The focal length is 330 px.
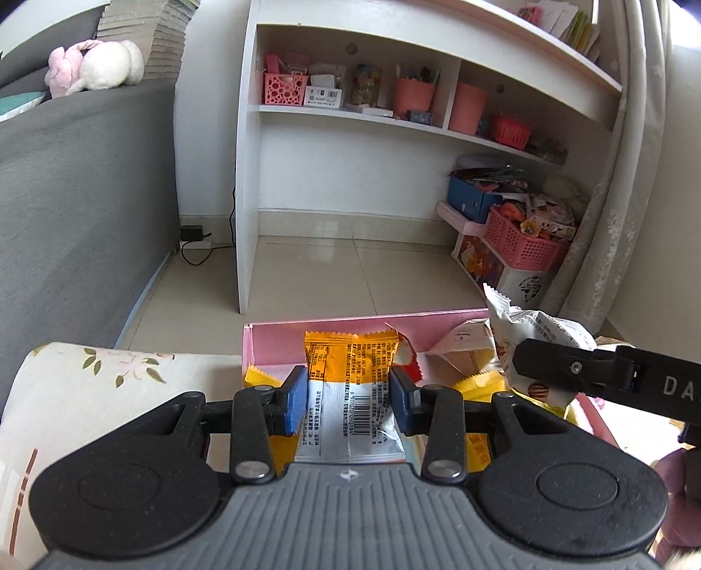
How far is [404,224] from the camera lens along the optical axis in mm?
1131

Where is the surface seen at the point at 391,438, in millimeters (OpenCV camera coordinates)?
(19, 61, 132)

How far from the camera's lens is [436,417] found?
83 mm

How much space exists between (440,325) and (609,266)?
0.682 metres

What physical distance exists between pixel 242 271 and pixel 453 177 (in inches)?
29.43

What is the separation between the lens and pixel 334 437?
131 mm

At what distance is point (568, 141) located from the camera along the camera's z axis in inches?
31.42

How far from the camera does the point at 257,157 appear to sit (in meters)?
0.807

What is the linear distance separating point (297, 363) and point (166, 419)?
0.584ft

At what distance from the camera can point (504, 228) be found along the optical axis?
0.822 m

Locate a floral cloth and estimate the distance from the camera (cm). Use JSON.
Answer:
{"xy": [101, 386], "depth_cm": 19.7}

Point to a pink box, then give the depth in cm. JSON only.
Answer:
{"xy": [350, 323], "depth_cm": 24.5}

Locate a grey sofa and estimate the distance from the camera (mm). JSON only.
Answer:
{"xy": [83, 184], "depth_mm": 366}

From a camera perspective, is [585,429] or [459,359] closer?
[585,429]

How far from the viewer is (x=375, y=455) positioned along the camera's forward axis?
126 millimetres

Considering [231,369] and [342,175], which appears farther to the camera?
[342,175]

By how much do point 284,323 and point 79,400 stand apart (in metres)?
0.182

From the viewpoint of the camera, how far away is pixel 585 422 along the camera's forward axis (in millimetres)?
182

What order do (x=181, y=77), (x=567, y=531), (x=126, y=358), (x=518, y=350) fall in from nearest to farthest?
1. (x=567, y=531)
2. (x=518, y=350)
3. (x=126, y=358)
4. (x=181, y=77)

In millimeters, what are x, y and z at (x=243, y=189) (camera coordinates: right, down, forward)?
(-202, -211, 589)
